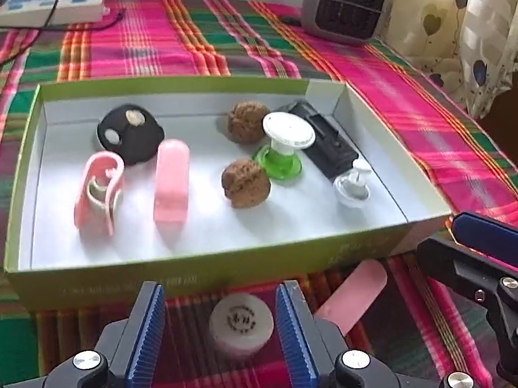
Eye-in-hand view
- I want to know how far the green-walled tray @ [162, 270] is from the camera. Report lengths in centimeters.
- 14.2 cm
- Any idea how wide the round white jar @ [241, 324] is in centimeters?
- 3.0 cm
- How far into the scene is the round white jar @ [241, 324], counting from the camera in centimeters?
- 14.4 cm
- What is the distance between the camera and the green-and-white knob @ [285, 148] in centimeters?
- 22.0 cm
